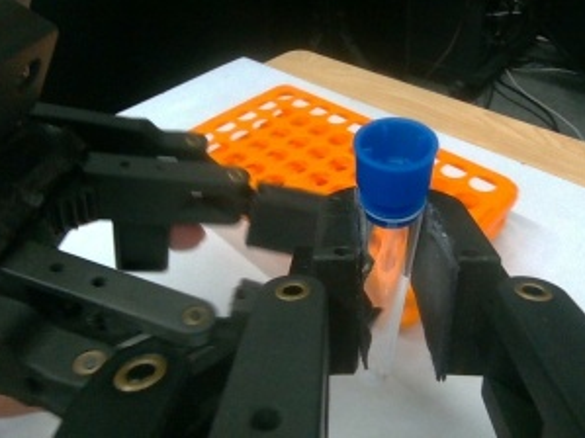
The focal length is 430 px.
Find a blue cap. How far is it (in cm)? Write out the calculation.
Location: (396, 143)
Opposite edges: (396, 118), (396, 225)
Span in pixels = 225 - 118 = 107 px
Physical span: about 1.9 cm
Distance = focal length * physical span / span in pixels = 430 * 1.9 / 107 = 7.6 cm
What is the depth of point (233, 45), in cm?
133.5
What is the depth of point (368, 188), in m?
0.073
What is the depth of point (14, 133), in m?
0.124
